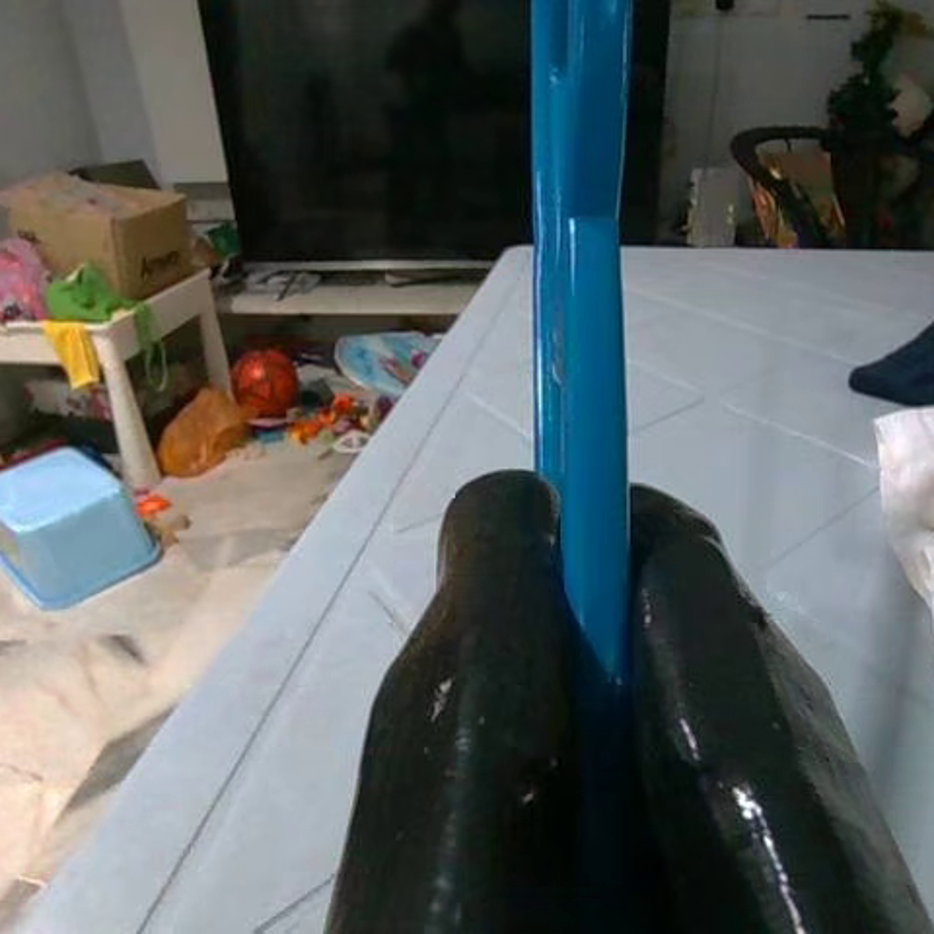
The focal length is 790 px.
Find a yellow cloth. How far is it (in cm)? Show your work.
Location: (71, 339)
Endpoints: (61, 321), (91, 384)
Span in pixels = sqrt((91 - 61)**2 + (384 - 321)**2) = 70 px
Actual span ~ 13.5 cm
Distance from the camera = focal length * actual span / span in pixels = 790 * 13.5 / 70 = 152.4 cm
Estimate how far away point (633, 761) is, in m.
0.07
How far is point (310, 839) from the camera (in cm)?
20.0
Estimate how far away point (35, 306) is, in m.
1.62
